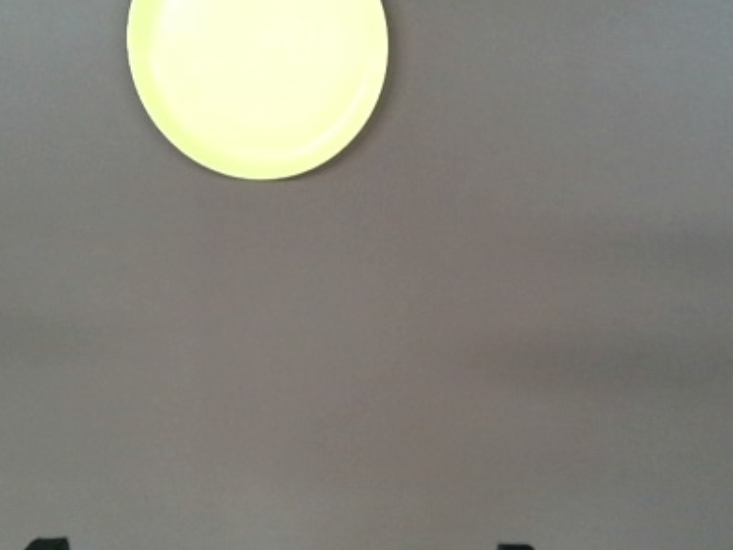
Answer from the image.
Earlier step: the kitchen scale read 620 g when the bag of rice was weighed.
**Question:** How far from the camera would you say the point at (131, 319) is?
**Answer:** Approximately 0.587 metres.

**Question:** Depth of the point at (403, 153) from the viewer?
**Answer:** Approximately 0.548 metres.

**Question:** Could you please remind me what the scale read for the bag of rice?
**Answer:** The scale read 620 g for the bag of rice.

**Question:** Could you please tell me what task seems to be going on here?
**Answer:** The gripper seems to be over a tabletop with a round plate, perhaps for a pick-and-place task, though the exact step isn't clear.

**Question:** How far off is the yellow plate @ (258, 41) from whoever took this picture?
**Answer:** Approximately 0.522 metres.

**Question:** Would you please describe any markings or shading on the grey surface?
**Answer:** It is mostly plain, with faint, blurry darker bands, most noticeable on the right.

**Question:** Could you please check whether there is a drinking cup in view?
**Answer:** No, there isn't.

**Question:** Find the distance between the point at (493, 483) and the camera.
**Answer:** Approximately 0.627 metres.

